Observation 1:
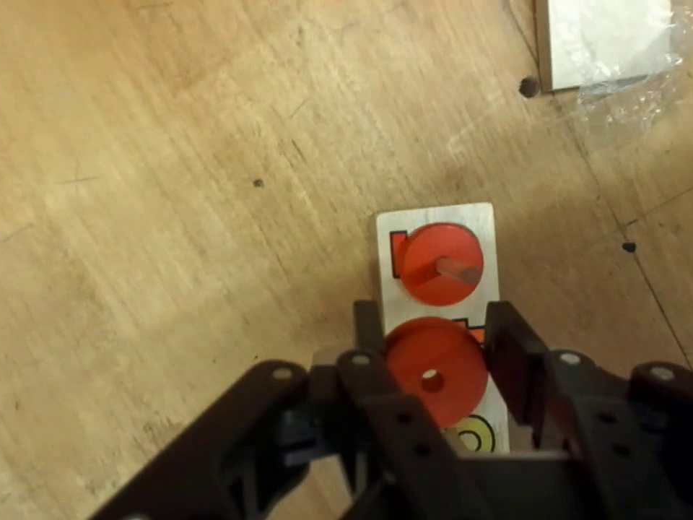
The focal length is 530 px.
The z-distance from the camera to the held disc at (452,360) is 6.2 in.
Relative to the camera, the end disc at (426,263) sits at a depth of 9.4 in.
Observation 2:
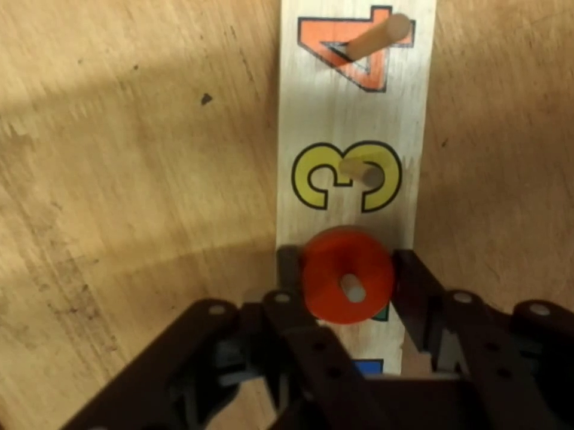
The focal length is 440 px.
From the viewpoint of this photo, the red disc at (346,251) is 6.4 in away.
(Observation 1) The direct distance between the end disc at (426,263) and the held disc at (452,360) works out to 3.4 in.
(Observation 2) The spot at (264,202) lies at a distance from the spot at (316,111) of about 1.6 in.
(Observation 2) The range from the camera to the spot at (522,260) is 7.6 in.
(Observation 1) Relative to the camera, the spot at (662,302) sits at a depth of 10.2 in.
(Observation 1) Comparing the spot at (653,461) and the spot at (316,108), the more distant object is the spot at (316,108).
